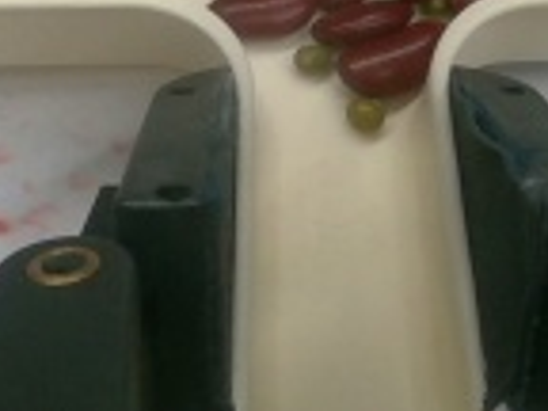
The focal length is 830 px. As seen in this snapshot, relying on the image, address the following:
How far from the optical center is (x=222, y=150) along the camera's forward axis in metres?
0.075

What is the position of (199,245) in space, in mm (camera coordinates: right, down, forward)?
(-6, 3, 64)

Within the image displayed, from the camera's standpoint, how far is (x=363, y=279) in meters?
0.101

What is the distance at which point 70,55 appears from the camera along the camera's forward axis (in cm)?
11.0

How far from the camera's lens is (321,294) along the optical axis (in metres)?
0.101

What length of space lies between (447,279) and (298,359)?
2.1 centimetres

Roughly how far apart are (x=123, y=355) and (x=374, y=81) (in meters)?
0.063

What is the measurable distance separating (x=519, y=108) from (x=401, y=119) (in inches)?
0.95

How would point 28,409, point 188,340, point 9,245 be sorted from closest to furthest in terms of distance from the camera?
point 28,409
point 188,340
point 9,245

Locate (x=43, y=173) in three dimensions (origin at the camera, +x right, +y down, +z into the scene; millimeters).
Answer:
(-36, -5, 129)

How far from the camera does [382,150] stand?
0.341 ft

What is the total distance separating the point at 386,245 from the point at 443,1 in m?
0.034

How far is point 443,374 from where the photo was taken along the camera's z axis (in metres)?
0.092

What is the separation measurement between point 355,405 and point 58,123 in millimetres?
67

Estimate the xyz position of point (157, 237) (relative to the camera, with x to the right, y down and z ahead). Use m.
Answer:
(-0.009, 0.002, 0.064)

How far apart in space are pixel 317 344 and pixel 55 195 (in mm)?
52

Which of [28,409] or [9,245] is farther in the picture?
[9,245]

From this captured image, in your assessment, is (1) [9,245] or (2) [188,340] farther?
(1) [9,245]

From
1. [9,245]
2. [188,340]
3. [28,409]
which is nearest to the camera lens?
[28,409]

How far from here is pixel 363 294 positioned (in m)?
0.100

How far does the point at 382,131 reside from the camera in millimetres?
104

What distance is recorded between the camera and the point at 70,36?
0.104m
